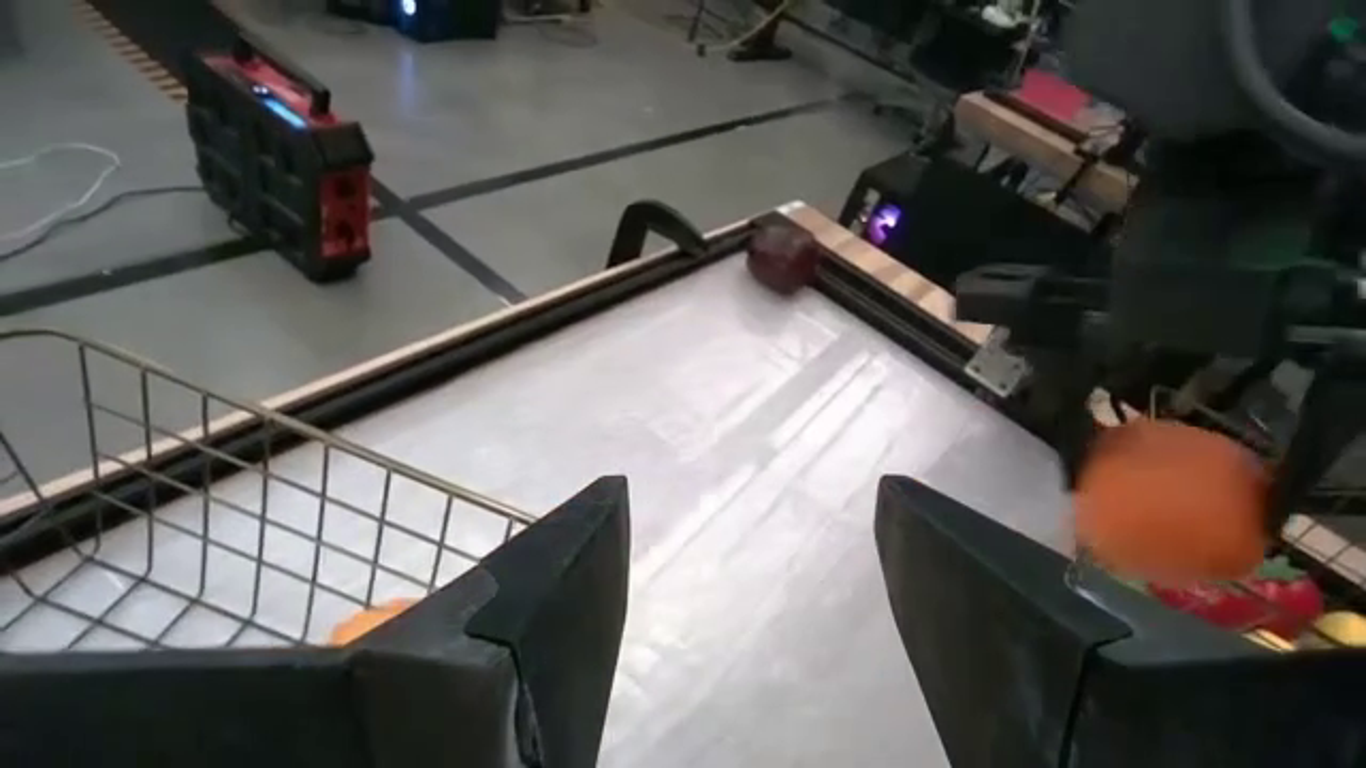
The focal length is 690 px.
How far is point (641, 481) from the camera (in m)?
0.494
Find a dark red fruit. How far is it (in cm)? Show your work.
Location: (784, 252)
Edges: (748, 259), (818, 259)
Apparent span = 818 - 748 = 70 px
Actual span ~ 7.5 cm
Depth = focal length * actual span / apparent span = 690 * 7.5 / 70 = 73.9 cm
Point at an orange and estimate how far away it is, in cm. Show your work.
Location: (1168, 500)
Edges: (1170, 421), (1170, 583)
Apparent span = 583 - 421 = 162 px
Actual span ~ 6.9 cm
Depth = focal length * actual span / apparent span = 690 * 6.9 / 162 = 29.4 cm
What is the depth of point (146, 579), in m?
0.348
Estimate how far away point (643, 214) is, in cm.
72.5
